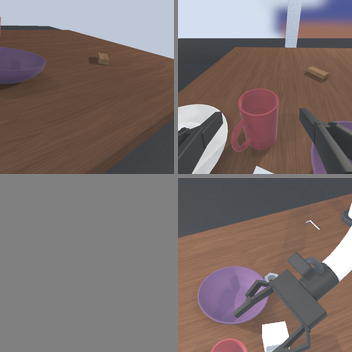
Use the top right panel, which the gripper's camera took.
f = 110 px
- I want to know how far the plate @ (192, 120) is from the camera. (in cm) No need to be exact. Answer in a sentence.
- From where the picture was taken, the plate @ (192, 120) is about 30 cm away.
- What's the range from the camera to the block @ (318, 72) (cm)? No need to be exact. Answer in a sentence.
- The block @ (318, 72) has a depth from the camera of 46 cm.
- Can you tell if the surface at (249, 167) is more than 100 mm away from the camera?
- yep
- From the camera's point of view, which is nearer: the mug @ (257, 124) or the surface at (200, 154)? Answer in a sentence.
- Comparing how far the mug @ (257, 124) and the surface at (200, 154) are from the camera, the nearer is the surface at (200, 154).
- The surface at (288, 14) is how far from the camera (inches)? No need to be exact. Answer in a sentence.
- From the lens, the surface at (288, 14) is about 63 in away.
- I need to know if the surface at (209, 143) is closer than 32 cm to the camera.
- yep
